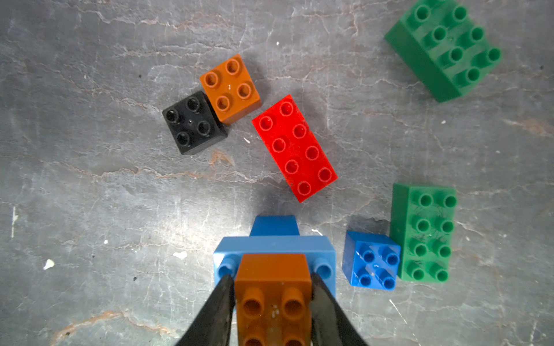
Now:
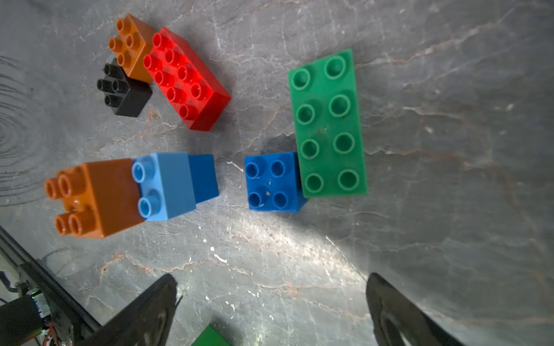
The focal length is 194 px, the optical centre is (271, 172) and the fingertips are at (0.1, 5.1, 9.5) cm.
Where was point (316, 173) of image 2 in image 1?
[422, 268]
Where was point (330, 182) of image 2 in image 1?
[429, 276]
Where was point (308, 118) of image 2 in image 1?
[424, 229]
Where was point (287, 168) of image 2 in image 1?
[399, 260]
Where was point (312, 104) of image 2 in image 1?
[430, 220]
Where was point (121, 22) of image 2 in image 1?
[236, 64]
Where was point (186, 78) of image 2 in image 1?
[315, 159]
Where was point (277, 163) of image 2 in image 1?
[394, 256]
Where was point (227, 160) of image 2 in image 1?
[312, 227]
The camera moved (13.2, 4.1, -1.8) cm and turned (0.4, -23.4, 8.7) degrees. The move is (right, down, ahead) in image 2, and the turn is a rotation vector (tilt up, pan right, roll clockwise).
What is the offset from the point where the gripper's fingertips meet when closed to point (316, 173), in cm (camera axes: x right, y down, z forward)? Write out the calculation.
Match in image 1: (422, 268)
Lens distortion: small
With the camera's turn undone = (422, 268) rotated by (-0.4, 23.4, -8.7) degrees = (656, 287)
Parallax in x = 656 - 316 = 340 px
Pixels from centre = 656 - 271 = 385 px
Depth = (focal length × move right - pixels from centre × move ahead) / parallax = (194 × 13.2 - 385 × (-1.8)) / 340 = (2560.8 - (-693)) / 340 = 3253.8 / 340 = 9.6 cm
Right of the camera = (x - centre x) × depth / focal length = (316 - 271) × 9.6 / 194 = 2.2 cm
Down from the camera = (y - centre y) × depth / focal length = (173 - 172) × 9.6 / 194 = 0.0 cm
Offset = (right, down, depth) - fingertips = (2.2, 0.0, 9.6) - (0.1, 5.1, 9.5) = (2.1, -5.1, 0.1) cm
Would the fingertips close on that exact spot? no
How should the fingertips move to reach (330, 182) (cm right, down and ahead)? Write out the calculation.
Match in image 1: (429, 276)
Lens distortion: small
With the camera's turn undone = (429, 276) rotated by (-0.4, 23.4, -8.7) degrees = (679, 302)
Parallax in x = 679 - 330 = 349 px
Pixels from centre = 679 - 271 = 408 px
Depth = (focal length × move right - pixels from centre × move ahead) / parallax = (194 × 13.2 - 408 × (-1.8)) / 349 = (2560.8 - (-734.4)) / 349 = 3295.2 / 349 = 9.4 cm
Right of the camera = (x - centre x) × depth / focal length = (330 - 271) × 9.4 / 194 = 2.9 cm
Down from the camera = (y - centre y) × depth / focal length = (182 - 172) × 9.4 / 194 = 0.5 cm
Offset = (right, down, depth) - fingertips = (2.9, 0.5, 9.4) - (0.1, 5.1, 9.5) = (2.8, -4.6, -0.1) cm
Would the fingertips close on that exact spot? no
